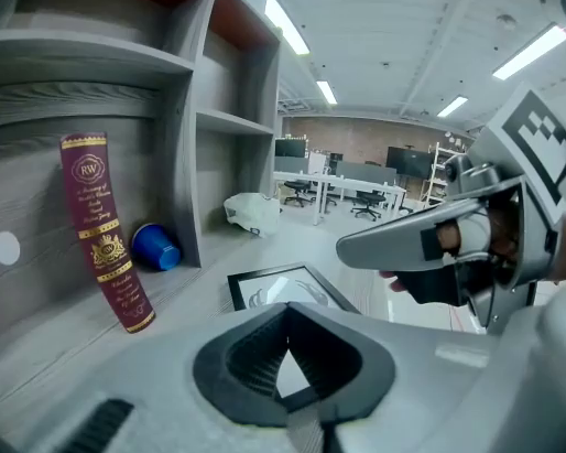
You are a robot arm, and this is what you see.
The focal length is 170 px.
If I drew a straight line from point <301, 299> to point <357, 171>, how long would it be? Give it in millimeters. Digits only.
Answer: 2338
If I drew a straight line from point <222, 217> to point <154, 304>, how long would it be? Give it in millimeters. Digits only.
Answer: 328
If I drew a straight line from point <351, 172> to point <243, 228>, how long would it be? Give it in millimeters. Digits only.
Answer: 2162
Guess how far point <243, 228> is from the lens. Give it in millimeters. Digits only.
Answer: 471
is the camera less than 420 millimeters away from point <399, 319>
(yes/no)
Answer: Yes.
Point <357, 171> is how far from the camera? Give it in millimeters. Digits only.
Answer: 2144
